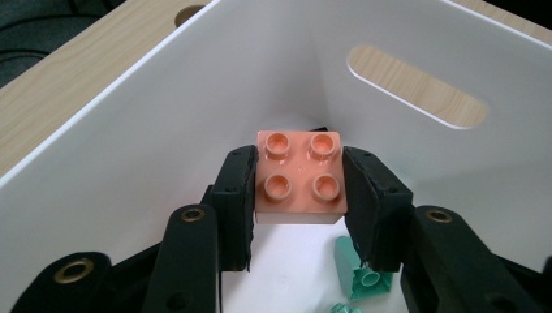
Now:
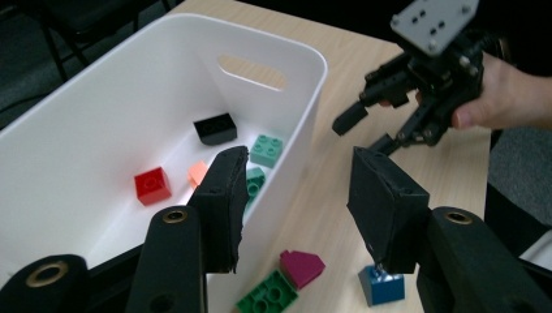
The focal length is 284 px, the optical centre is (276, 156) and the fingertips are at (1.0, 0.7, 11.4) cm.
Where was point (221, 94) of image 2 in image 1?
[328, 100]
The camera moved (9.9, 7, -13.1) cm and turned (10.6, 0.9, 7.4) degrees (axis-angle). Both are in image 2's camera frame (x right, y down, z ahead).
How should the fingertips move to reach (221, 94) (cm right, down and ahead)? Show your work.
Same point in image 1: (328, 100)
Lens distortion: small
With the camera's turn undone = (328, 100) rotated by (-10.6, -0.9, -7.4) degrees = (318, 147)
Shift in x = 318 - 221 = 97 px
Pixels from centre = 318 - 276 = 42 px
Depth = (focal length * move right - pixels from centre * move ahead) / shift = (284 * 9.9 - 42 * (-13.1)) / 97 = (2811.6 - (-550.2)) / 97 = 3361.8 / 97 = 34.7 cm
Right of the camera = (x - centre x) * depth / focal length = (221 - 276) * 34.7 / 284 = -6.7 cm
Down from the camera = (y - centre y) * depth / focal length = (94 - 156) * 34.7 / 284 = -7.6 cm
From the fingertips = (right, down, depth) - fingertips = (-6.7, -7.6, 34.7) - (1.0, 0.7, 11.4) = (-7.7, -8.3, 23.3) cm
Would closing now pinch that exact spot? no
